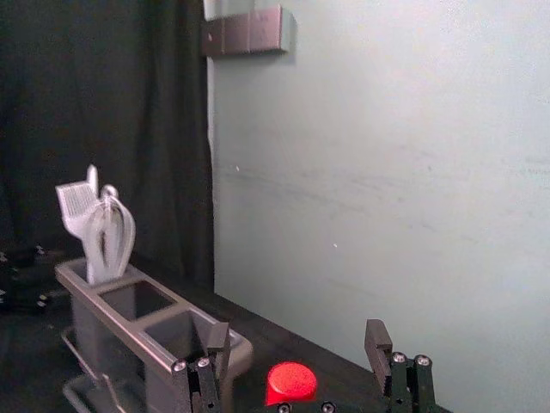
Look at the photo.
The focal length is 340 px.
Report the depth value at the spot at (100, 111). (Unit: millimeters)
823 mm.
Report the depth value at the spot at (39, 60). (Unit: millimeters)
723 mm.
Report the depth value at the spot at (463, 352). (Unit: millimeters)
660 mm.
Report the depth value at the spot at (476, 157). (Unit: millimeters)
588 mm.
Report the depth value at the spot at (20, 29). (Unit: millimeters)
691 mm.
Report the depth value at the spot at (533, 194). (Unit: millimeters)
549 mm.
Let me know whether the spot at (446, 245) is farther from the camera than 500 mm. True or false?
True.
Let me check the distance from the spot at (39, 60) to the spot at (463, 352). (Unit: millimeters)
1068 mm.
